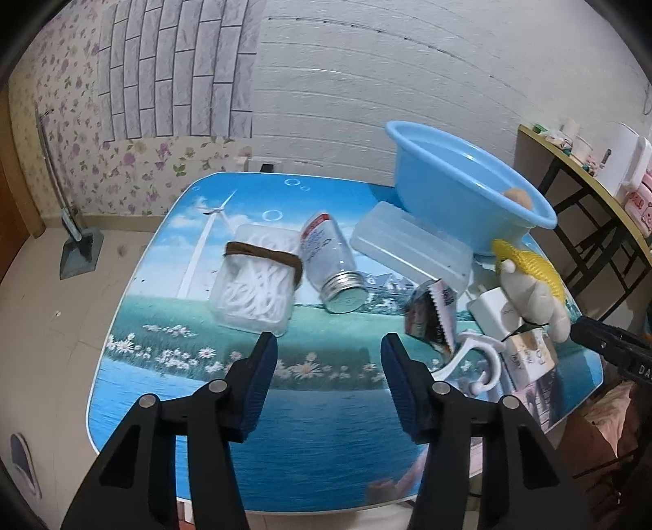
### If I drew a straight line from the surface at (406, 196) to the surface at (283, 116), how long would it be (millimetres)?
Roughly 570 millimetres.

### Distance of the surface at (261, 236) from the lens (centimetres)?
Roughly 19.2 centimetres.

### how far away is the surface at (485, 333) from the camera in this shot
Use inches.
Roughly 7.2 inches.

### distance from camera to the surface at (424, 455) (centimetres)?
Roughly 11.8 centimetres.

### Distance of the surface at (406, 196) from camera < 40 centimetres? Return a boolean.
True

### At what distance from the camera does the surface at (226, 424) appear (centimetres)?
Roughly 6.1 centimetres.

